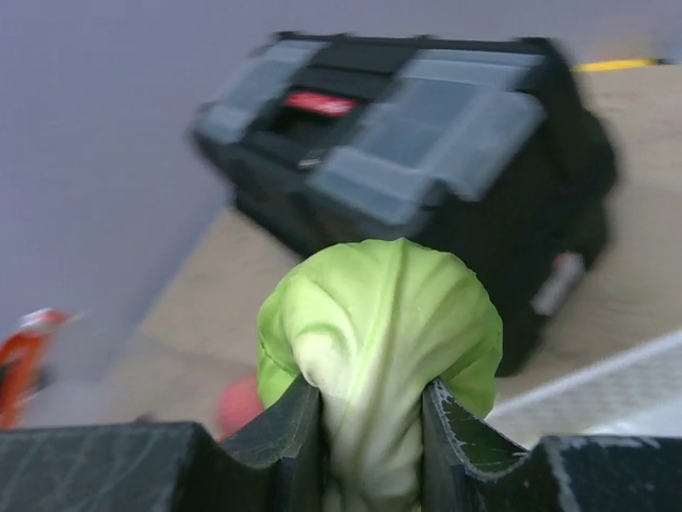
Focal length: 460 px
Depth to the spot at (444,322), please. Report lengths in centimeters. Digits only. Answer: 12.3
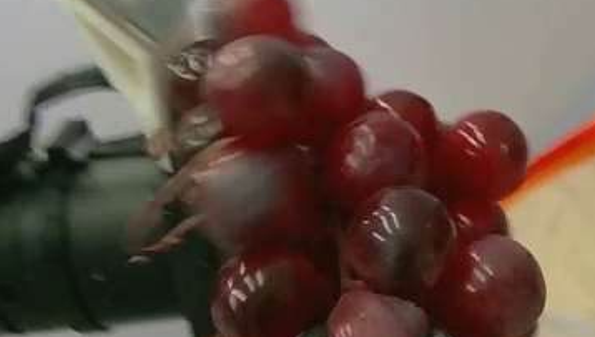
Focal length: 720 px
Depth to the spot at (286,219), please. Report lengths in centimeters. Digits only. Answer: 13.4
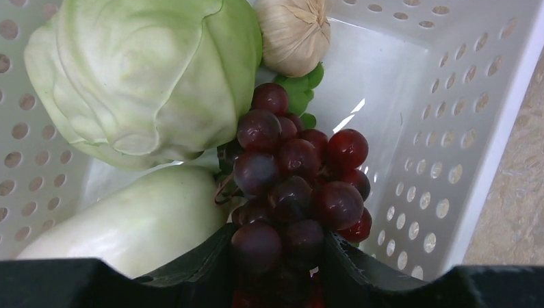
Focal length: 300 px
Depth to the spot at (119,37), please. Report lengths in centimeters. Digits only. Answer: 9.9
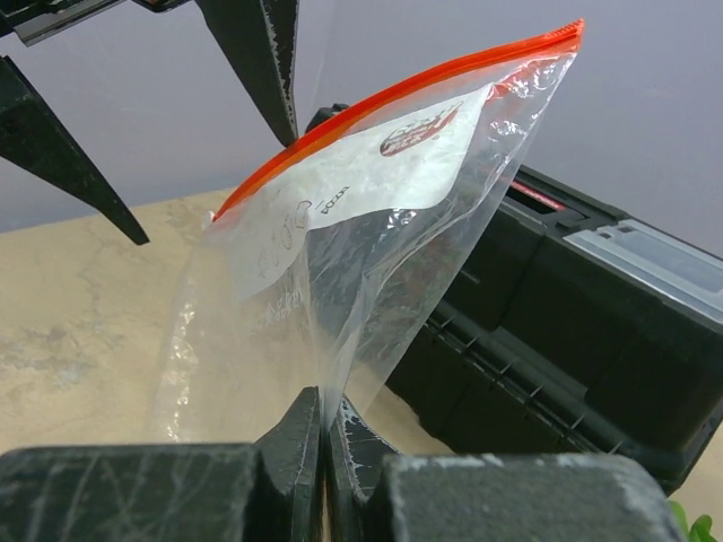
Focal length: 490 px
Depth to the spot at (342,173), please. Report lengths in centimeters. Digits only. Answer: 14.5
